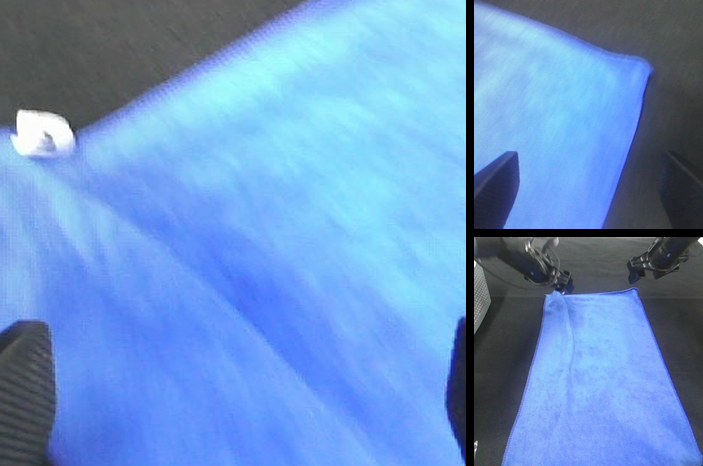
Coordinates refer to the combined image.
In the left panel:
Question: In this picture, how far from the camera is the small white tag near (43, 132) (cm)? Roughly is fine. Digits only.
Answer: 24

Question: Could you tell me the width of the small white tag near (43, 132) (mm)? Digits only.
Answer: 22

